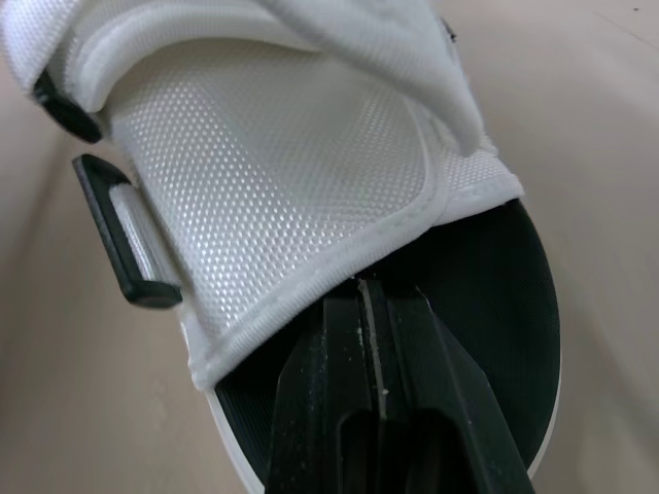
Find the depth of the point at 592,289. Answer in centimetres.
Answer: 12
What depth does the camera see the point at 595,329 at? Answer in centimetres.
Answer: 12
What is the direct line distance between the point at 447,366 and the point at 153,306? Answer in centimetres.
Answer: 6
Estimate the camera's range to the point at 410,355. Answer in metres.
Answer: 0.06
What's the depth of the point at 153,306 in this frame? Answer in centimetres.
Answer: 8
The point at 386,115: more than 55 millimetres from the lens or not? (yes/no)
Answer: yes
